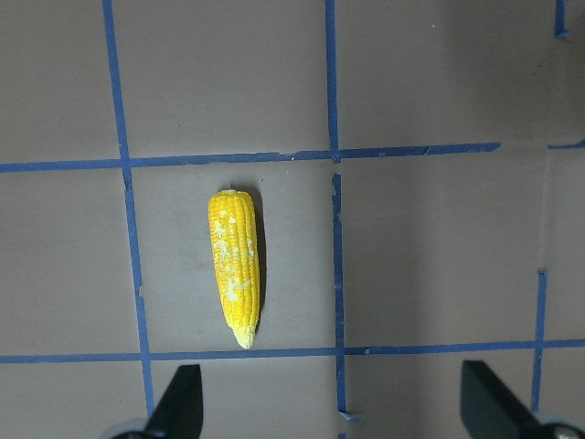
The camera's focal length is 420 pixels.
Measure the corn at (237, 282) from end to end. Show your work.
Actual size ~ 18.6 cm
Opposite edges: (228, 190), (244, 347)
Size in pixels = sqrt((244 - 228)**2 + (347 - 190)**2) = 158 px
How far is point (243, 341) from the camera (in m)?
0.493
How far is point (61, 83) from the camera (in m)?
0.469
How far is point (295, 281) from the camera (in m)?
0.506
